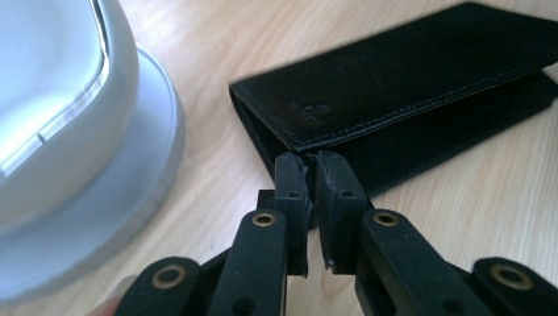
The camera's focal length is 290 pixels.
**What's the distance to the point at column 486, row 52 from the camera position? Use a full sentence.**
The distance from the camera to the point at column 486, row 52 is 16cm.

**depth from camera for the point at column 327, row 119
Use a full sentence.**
The point at column 327, row 119 has a depth from the camera of 11cm.

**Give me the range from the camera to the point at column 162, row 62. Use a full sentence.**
Measured from the camera, the point at column 162, row 62 is 20cm away.

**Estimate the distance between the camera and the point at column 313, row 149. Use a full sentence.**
In camera coordinates, the point at column 313, row 149 has a depth of 10cm.

